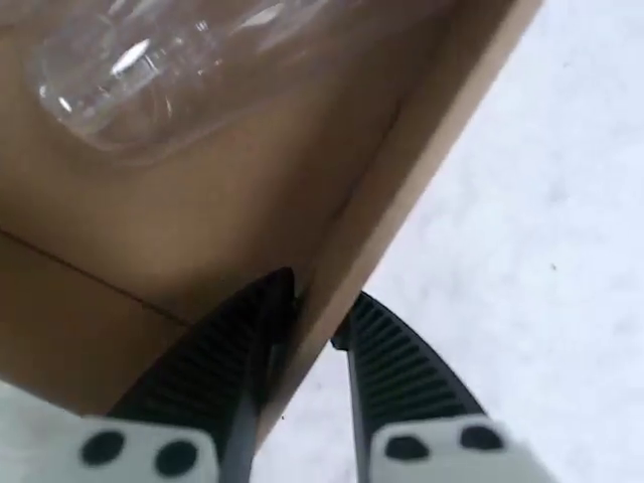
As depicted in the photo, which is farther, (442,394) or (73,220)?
(73,220)

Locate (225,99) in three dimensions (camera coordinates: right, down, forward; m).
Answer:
(-0.036, -0.048, 0.154)

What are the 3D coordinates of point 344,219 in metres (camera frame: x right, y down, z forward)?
(0.004, -0.007, 0.148)

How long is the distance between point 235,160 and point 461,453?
11.9 centimetres

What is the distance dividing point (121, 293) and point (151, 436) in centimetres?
11.1

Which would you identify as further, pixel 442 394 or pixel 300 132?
pixel 300 132

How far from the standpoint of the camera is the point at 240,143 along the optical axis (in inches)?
6.22

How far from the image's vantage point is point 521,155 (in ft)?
0.511

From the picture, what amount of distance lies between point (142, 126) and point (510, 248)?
134 mm

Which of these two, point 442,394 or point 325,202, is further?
point 325,202

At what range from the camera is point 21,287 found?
14.5 centimetres

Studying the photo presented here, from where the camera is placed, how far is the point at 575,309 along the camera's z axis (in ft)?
0.549

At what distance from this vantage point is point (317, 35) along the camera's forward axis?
14.8 cm

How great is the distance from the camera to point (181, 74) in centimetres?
14.8

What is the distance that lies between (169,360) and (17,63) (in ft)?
0.369

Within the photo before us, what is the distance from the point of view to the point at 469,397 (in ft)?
0.298

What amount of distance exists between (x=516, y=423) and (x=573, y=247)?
73mm

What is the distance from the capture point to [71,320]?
0.146 metres

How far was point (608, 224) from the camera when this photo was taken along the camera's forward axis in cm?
16.2

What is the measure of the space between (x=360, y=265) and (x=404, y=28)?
0.273 ft

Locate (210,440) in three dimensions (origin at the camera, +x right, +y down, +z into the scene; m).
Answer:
(-0.020, 0.033, 0.076)
